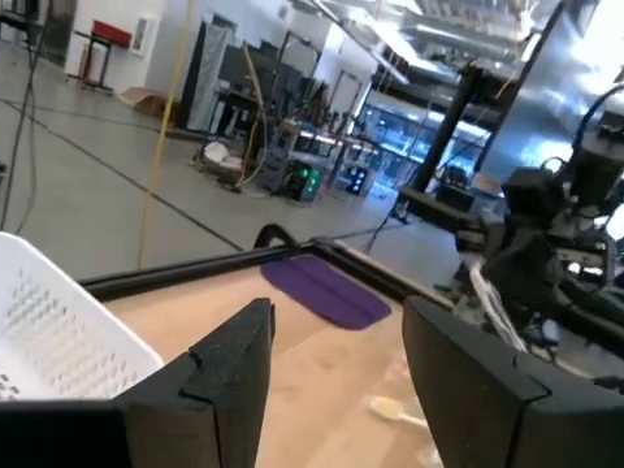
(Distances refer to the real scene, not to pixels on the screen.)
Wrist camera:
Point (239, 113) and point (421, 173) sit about 413.6 centimeters from each other.
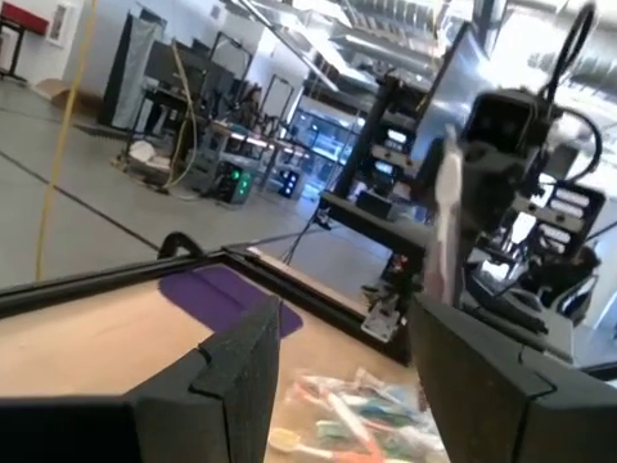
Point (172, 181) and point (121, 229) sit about 176.0 centimeters from each other.
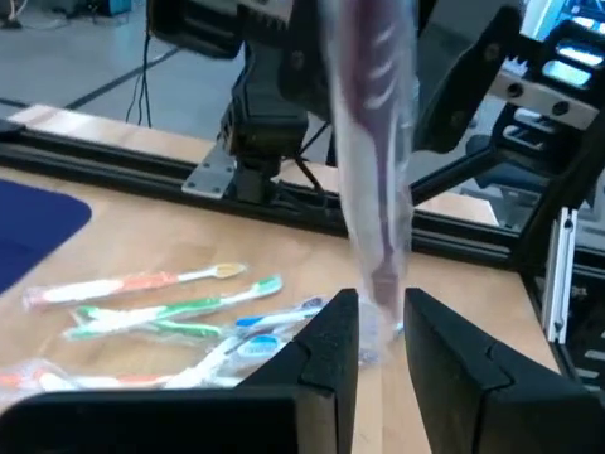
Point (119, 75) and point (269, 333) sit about 330.4 centimeters from each other.
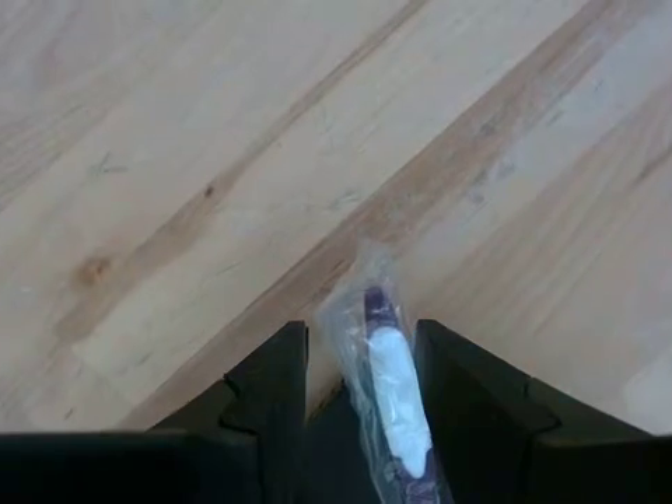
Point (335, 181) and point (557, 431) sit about 14.0 centimeters from each other.
